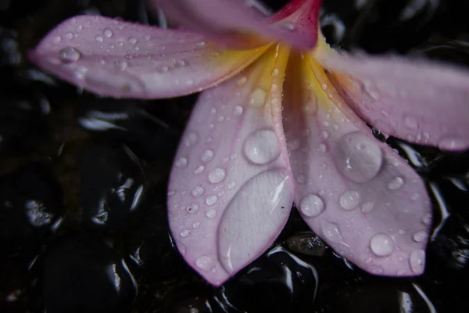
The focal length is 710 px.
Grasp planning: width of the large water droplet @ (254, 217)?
0.009 metres
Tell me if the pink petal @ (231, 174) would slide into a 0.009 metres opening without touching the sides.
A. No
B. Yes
A
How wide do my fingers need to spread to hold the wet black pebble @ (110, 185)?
0.013 metres
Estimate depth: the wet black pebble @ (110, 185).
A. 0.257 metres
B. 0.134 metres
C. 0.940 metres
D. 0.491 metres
B
